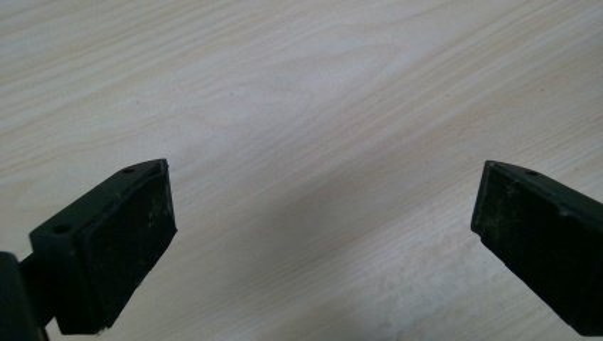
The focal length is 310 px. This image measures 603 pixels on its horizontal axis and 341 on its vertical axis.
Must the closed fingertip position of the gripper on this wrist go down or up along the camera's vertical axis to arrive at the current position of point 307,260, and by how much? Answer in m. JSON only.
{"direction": "down", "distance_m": 0.039}

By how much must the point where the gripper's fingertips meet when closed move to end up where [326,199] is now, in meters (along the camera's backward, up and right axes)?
(-0.047, -0.009, 0.003)

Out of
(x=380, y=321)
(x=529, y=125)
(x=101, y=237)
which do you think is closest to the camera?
(x=101, y=237)

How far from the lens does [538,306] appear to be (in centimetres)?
15.3

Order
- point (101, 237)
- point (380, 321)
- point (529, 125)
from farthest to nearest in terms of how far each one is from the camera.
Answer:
point (529, 125) > point (380, 321) > point (101, 237)

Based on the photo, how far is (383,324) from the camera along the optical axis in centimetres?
15.0

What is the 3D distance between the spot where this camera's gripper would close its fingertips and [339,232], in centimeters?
5.2

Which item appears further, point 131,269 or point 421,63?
point 421,63

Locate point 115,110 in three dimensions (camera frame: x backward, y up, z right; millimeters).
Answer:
(-165, 32, -99)

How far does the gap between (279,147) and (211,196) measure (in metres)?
0.04

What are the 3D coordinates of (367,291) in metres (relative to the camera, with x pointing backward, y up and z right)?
(-0.152, -0.061, 0.034)

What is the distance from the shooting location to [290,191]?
0.16 metres

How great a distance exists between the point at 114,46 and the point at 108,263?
152mm

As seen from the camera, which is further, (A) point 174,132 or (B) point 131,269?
(A) point 174,132

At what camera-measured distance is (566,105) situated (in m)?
0.17

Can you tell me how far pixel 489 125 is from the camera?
0.556 ft

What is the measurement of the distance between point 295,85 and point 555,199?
0.13 meters

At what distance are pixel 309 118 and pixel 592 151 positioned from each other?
15.7cm

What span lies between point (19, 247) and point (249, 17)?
169 millimetres

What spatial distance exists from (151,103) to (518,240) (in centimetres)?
17.1

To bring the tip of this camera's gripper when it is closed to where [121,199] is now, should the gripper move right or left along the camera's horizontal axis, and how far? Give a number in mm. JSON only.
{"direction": "left", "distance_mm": 51}

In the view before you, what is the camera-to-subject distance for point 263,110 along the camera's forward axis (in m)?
0.17

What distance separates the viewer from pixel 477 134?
0.17 meters

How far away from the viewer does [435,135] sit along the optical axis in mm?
167

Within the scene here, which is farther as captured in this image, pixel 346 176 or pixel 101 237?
pixel 346 176

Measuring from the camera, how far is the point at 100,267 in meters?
0.06

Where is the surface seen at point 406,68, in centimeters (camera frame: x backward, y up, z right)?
(-17.4, 5.7, 6.0)
